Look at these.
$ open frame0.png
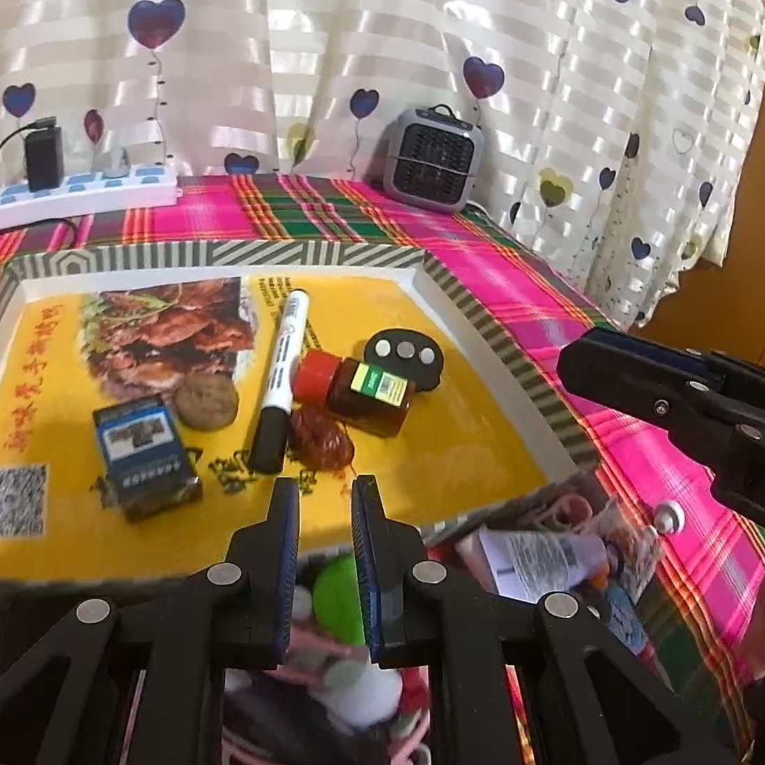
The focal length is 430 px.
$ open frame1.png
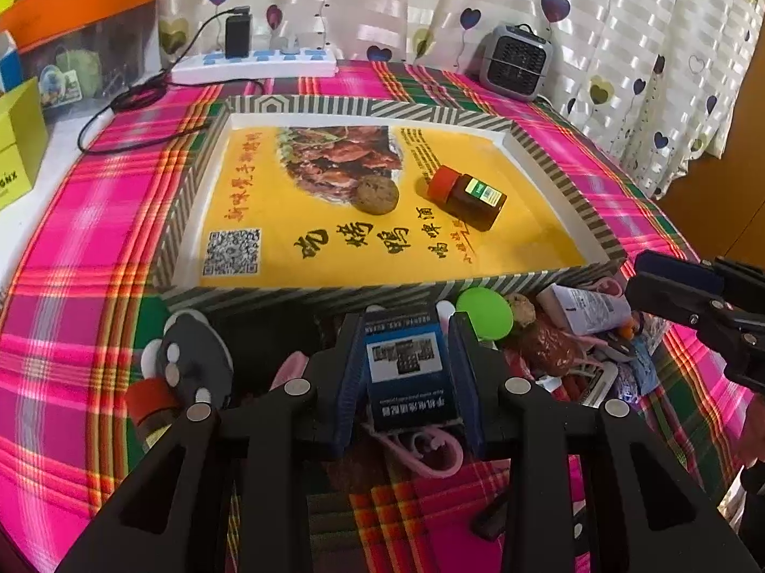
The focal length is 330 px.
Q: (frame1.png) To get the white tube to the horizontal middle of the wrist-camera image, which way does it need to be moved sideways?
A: Left
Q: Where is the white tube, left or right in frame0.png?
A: Right
